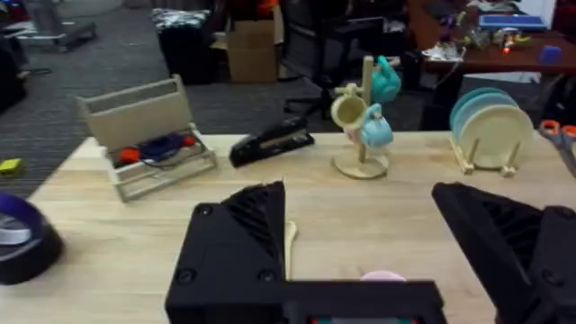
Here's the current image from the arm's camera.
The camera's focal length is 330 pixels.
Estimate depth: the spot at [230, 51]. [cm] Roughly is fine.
310
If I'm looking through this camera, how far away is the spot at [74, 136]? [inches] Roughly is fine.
95
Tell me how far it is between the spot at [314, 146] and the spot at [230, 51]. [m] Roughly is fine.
2.67
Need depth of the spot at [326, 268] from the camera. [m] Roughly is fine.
0.45
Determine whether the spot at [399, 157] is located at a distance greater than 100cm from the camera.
Nope
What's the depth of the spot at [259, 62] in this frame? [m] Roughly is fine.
3.12
